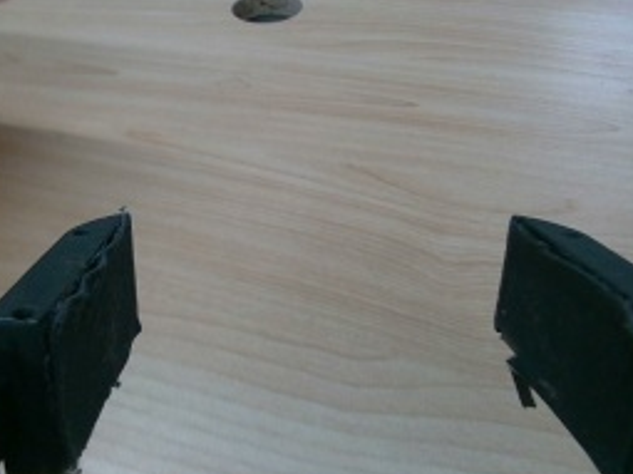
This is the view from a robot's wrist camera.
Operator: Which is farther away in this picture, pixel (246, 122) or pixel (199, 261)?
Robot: Pixel (246, 122).
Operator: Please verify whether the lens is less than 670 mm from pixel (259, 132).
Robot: Yes.
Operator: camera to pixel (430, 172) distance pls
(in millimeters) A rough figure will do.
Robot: 255 mm.
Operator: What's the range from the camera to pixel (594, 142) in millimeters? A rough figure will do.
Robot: 270 mm.
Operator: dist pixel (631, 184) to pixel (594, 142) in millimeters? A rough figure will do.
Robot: 30 mm.
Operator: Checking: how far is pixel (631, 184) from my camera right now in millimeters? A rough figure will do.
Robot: 251 mm.
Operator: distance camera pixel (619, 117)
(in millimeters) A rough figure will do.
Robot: 283 mm.
